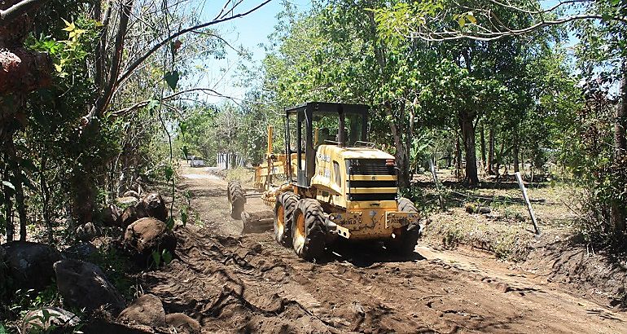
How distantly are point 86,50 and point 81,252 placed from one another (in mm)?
3108

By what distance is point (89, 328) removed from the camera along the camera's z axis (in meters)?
4.71

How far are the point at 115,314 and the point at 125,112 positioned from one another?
4634 millimetres

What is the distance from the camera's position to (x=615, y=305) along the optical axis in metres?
6.81

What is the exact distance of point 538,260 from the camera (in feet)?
28.7

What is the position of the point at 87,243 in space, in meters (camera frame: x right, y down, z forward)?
(-3.48, 1.19, 7.25)

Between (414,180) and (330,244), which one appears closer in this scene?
(330,244)

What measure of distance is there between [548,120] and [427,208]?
18.8 ft

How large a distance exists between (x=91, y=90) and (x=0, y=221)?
3368 millimetres

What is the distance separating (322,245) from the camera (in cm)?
843

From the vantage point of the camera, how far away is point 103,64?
28.4 ft

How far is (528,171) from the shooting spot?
134 feet

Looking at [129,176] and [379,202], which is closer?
[379,202]

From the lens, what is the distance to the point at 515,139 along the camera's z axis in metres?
29.7

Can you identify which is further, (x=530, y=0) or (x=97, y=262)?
(x=530, y=0)

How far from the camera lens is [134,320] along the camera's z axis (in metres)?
4.97

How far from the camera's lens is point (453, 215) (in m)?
12.5

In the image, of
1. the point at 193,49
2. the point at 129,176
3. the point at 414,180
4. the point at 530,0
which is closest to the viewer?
the point at 530,0

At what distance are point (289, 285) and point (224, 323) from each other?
1.98 m

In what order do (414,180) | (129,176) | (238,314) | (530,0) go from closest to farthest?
(238,314), (530,0), (129,176), (414,180)

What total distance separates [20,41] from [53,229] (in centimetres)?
434

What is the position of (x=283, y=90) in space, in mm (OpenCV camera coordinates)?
(-1084, -2777, 17141)

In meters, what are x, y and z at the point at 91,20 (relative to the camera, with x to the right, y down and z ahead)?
(-3.22, -2.12, 6.82)
